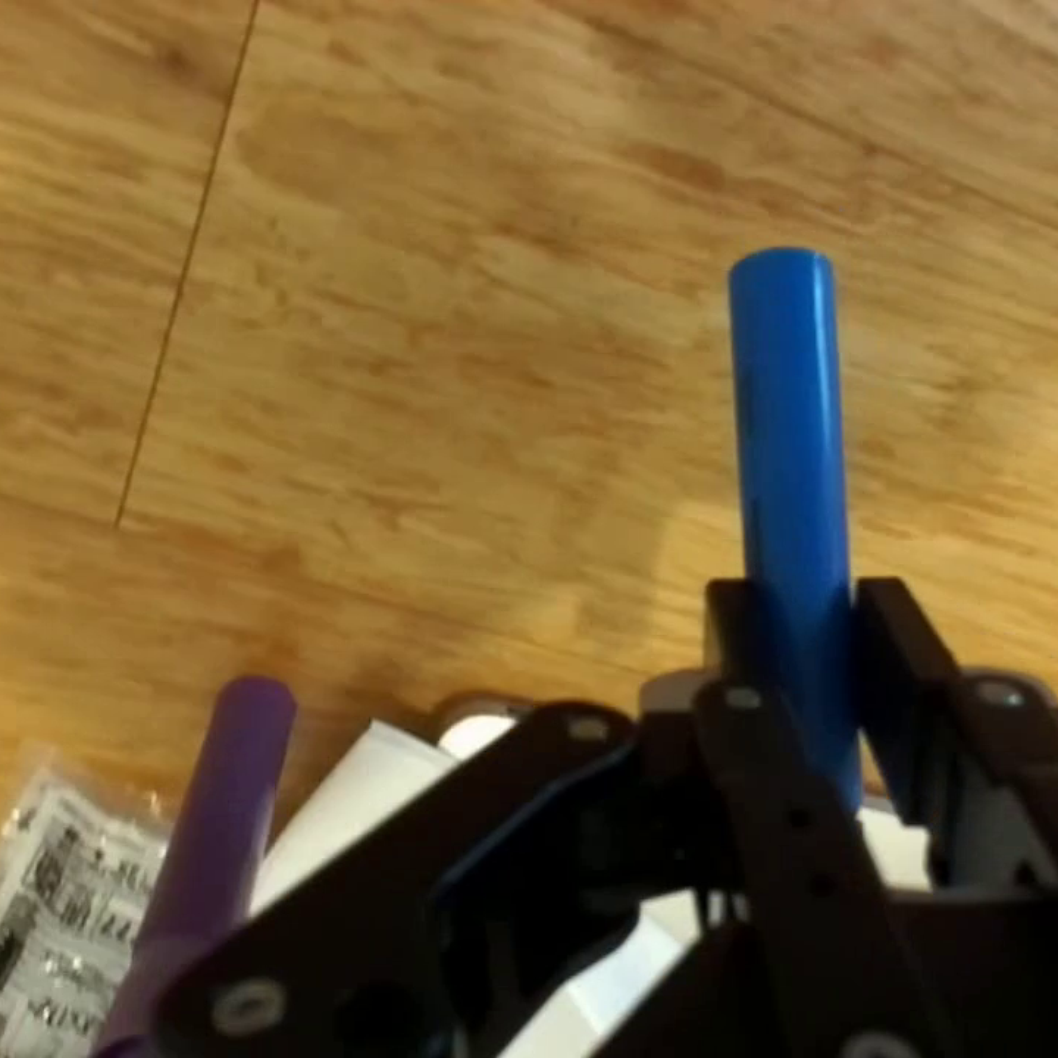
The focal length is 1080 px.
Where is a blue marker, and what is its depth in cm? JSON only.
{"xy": [786, 398], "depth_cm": 16.9}
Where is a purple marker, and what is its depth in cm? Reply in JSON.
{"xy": [213, 838], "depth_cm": 20.3}
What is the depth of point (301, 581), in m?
0.250
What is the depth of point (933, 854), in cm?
13.5
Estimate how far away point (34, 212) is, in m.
0.219
